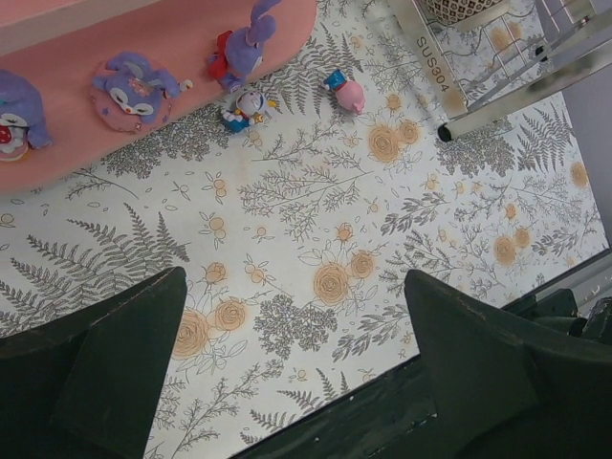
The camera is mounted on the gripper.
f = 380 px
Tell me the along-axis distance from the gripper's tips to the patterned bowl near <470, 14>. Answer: 35.0 centimetres.
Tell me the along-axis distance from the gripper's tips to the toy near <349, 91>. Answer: 27.7 centimetres.
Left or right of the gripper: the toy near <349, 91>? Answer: Right.
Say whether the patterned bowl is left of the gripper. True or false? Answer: False.
